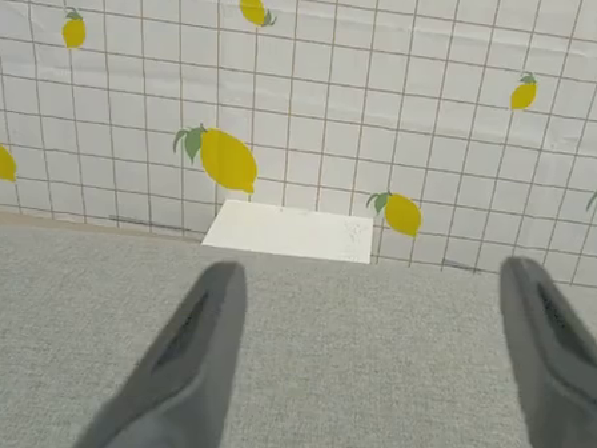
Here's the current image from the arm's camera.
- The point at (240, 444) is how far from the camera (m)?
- The point at (240, 444) sits about 0.282 metres away.
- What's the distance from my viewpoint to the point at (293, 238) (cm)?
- Depth: 88.4 centimetres.
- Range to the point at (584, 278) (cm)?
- 94.3 centimetres.
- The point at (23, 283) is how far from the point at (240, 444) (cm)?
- My estimate is 18.5 centimetres.
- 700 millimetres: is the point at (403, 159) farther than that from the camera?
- Yes
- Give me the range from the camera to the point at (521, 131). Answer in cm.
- About 85.5 centimetres from the camera.
